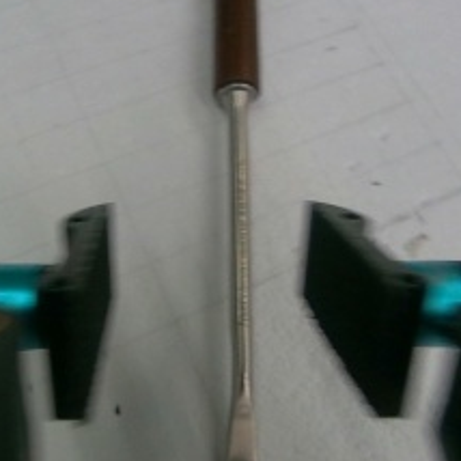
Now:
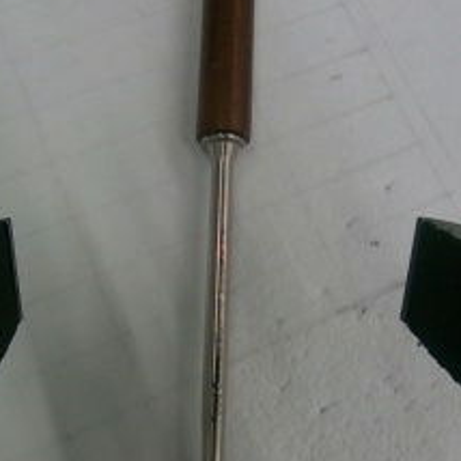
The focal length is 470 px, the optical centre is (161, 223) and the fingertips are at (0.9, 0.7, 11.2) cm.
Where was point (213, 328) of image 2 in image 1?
[236, 257]
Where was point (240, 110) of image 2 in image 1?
[251, 66]
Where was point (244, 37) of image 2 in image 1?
[251, 9]
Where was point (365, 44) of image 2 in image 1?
[354, 22]
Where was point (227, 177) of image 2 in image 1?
[242, 124]
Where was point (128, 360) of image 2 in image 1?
[158, 284]
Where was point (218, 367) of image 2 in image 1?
[242, 290]
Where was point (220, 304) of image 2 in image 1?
[241, 237]
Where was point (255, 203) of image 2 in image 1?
[268, 150]
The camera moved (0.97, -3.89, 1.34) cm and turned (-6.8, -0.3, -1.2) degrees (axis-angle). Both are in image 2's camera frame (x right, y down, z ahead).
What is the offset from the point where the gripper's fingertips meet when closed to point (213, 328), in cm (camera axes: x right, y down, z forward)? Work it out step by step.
Same point in image 1: (236, 257)
Lens distortion: small
Corrected for the turn = (236, 257) rotated by (6.8, 0.3, 1.2) degrees = (238, 203)
Parallax in y = 203 − 328 = -125 px
Pixels from centre = 203 − 223 = -20 px
Depth = (focal length × move down − pixels from centre × move ahead) / parallax = (470 × (-3.89) − (-20) × 1.34) / (-125) = (-1828.3 − (-26.8)) / (-125) = -1801.5 / (-125) = 14.4 cm
Right of the camera = (x − centre x) × depth / focal length = (213 − 161) × 14.4 / 470 = 1.6 cm
Down from the camera = (y − centre y) × depth / focal length = (328 − 223) × 14.4 / 470 = 3.2 cm
From the fingertips = (right, down, depth) − fingertips = (1.6, 3.2, 14.4) − (0.9, 0.7, 11.2) = (0.7, 2.5, 3.2) cm
Is that point where the fingertips would close? no
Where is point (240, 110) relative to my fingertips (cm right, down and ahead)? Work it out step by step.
Same point in image 1: (251, 66)
Lens distortion: small
Corrected for the turn = (251, 66) rotated by (6.8, 0.3, 1.2) degrees = (262, 3)
Parallax in y = 3 − 110 = -107 px
Pixels from centre = 3 − 223 = -220 px
Depth = (focal length × move down − pixels from centre × move ahead) / parallax = (470 × (-3.89) − (-220) × 1.34) / (-107) = (-1828.3 − (-294.8)) / (-107) = -1533.5 / (-107) = 14.3 cm
Right of the camera = (x − centre x) × depth / focal length = (240 − 161) × 14.3 / 470 = 2.4 cm
Down from the camera = (y − centre y) × depth / focal length = (110 − 223) × 14.3 / 470 = -3.4 cm
From the fingertips = (right, down, depth) − fingertips = (2.4, -3.4, 14.3) − (0.9, 0.7, 11.2) = (1.5, -4.1, 3.1) cm
Is that point where the fingertips would close? no
